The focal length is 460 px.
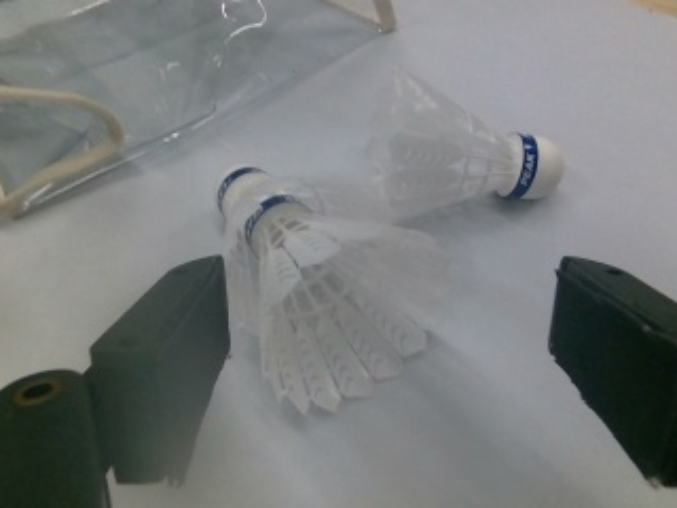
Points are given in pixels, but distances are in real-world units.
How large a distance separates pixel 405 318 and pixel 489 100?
0.450 ft

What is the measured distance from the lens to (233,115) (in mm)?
252

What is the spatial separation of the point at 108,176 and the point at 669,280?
25.1 cm

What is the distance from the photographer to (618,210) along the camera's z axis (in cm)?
18.5

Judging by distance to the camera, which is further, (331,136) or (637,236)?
(331,136)

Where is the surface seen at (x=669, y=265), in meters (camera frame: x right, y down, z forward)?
(0.124, 0.004, 0.168)

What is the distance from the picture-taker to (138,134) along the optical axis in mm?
250

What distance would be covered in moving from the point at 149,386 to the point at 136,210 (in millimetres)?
170

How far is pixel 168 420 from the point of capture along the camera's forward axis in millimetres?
68

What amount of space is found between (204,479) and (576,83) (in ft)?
0.82

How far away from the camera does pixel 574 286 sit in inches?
3.44

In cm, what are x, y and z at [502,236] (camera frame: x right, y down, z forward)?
(6.7, -0.7, 18.5)

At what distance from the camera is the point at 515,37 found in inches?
10.63

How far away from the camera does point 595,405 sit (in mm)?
83

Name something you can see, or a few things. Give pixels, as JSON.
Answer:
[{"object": "shuttlecock", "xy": [324, 286]}, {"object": "clear bag", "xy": [142, 64]}]

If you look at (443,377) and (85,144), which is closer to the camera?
(443,377)

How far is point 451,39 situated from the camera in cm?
27.6

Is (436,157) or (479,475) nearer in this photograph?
(479,475)
